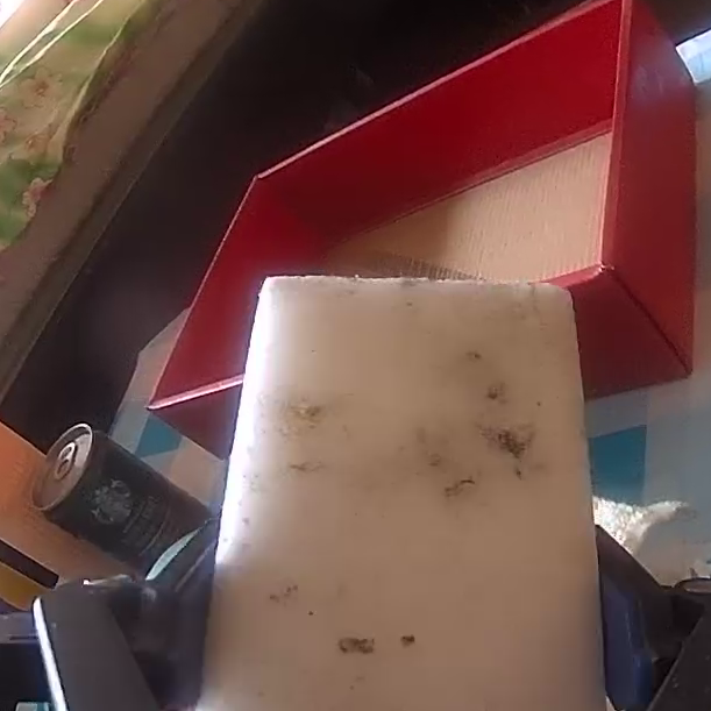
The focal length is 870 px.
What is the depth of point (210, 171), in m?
0.880
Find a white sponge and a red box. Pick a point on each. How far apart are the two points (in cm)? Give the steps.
White sponge: pixel (407, 498), depth: about 11.5 cm
Red box: pixel (646, 184), depth: about 33.2 cm
Difference across the image: about 12.8 cm
Depth difference = 33.2 - 11.5 = 21.7 cm
Straight-line distance = sqrt(difference across the image^2 + depth difference^2) = sqrt(12.8^2 + 21.7^2) = 25.2 cm
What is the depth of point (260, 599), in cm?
10.6
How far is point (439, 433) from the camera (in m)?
0.122
